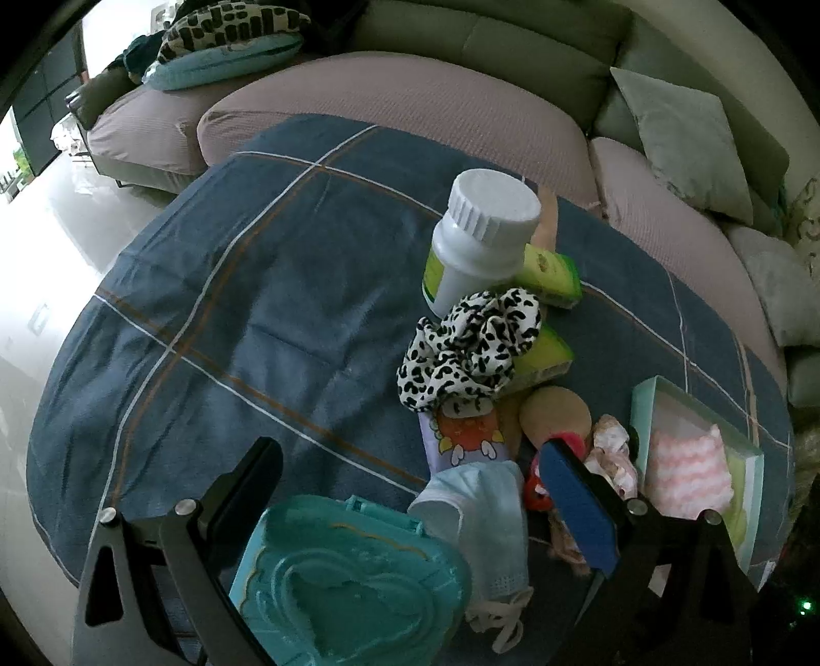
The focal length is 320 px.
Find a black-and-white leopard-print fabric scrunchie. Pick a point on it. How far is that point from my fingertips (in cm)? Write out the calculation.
Where the fingertips would meet: pixel (408, 434), depth: about 13.1 cm
Black-and-white leopard-print fabric scrunchie: pixel (465, 354), depth: about 16.0 cm
Forward = object depth - fingertip depth = 16.0 - 13.1 = 2.9 cm
Right of the fingertips: about 2.9 cm
Down from the fingertips: about -3.4 cm
Straight-line distance = sqrt(forward^2 + right^2 + down^2) = sqrt(2.9^2 + 2.9^2 + (-3.4)^2) = 5.3 cm
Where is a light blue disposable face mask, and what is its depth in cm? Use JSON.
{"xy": [471, 507], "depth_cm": 13.1}
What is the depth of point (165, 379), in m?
0.16
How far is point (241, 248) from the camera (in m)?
0.20
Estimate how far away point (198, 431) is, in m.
0.16
